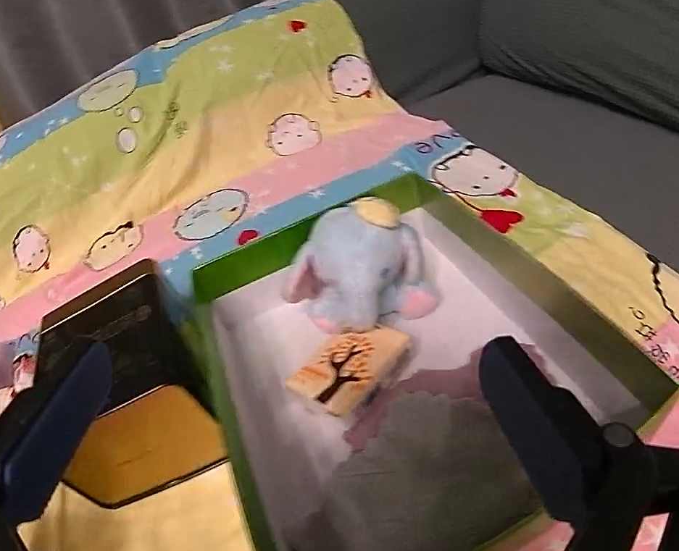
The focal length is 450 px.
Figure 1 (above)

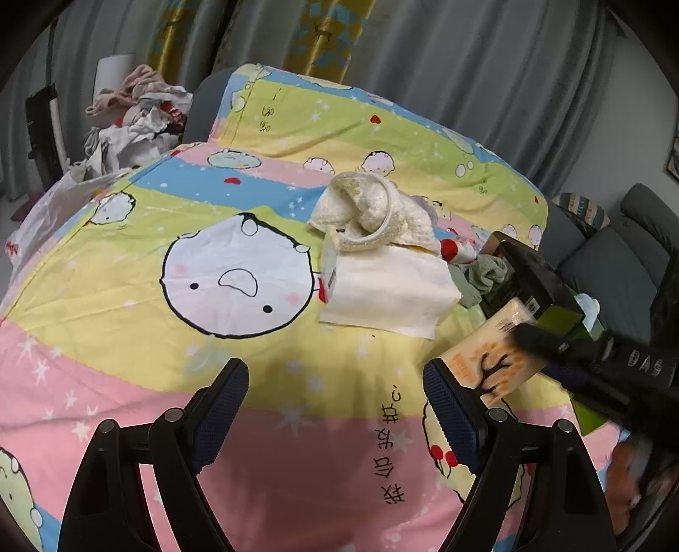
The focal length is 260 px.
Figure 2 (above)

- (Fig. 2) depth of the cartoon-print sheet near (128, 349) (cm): 13.8
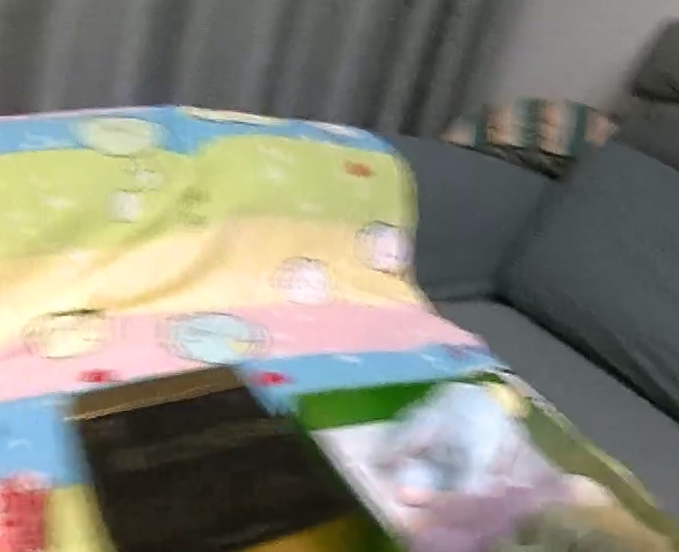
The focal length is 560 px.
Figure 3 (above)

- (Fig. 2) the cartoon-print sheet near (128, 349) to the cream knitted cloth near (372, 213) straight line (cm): 20.8
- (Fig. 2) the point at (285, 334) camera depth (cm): 20.2
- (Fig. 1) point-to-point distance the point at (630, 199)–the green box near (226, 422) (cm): 41.1
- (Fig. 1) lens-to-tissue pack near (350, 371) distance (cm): 27.9
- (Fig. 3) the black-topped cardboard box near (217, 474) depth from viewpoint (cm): 25.3
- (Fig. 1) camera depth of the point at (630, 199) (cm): 37.6
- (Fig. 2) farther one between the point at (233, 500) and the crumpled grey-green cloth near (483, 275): crumpled grey-green cloth near (483, 275)
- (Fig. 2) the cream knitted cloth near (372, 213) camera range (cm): 19.1
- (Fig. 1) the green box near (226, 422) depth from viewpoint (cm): 22.4
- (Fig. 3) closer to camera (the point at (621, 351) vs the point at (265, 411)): point at (265, 411)
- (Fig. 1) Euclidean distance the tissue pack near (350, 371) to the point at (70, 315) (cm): 21.9
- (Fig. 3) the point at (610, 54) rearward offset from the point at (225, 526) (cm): 98.0
